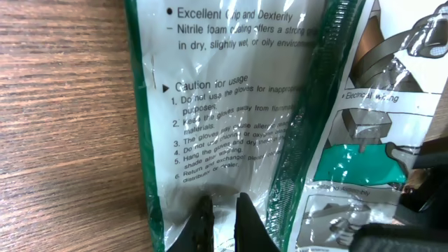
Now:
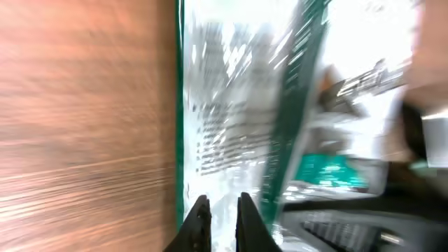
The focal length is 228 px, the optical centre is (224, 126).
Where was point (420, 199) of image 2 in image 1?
out of view
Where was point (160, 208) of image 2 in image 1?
[132, 226]
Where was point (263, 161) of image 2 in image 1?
[274, 159]
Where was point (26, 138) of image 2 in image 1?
out of view
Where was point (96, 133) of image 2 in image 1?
[8, 126]
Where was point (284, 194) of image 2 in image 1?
[300, 199]
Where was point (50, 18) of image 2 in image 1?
out of view
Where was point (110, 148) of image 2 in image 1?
[38, 148]
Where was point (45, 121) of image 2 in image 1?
out of view
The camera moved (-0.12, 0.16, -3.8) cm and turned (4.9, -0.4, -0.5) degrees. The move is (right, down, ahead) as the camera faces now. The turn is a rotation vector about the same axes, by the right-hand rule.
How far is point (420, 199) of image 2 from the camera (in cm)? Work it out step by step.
In image 1: out of view, so can't triangulate
Depth ≈ 13.1 cm
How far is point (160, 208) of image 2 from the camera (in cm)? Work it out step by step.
In image 1: (132, 226)
Lens distortion: small
Without the rotation = (132, 226) rotated by (-4.9, 0.4, 0.5) degrees = (129, 249)
Shift in y = 249 - 208 = 41 px
Pixels from centre = 249 - 126 = 123 px
Depth = (focal length × move down - pixels from centre × move ahead) / shift = (228 × 0.16 - 123 × (-3.8)) / 41 = (36.48 - (-467.4)) / 41 = 503.88 / 41 = 12.3 cm
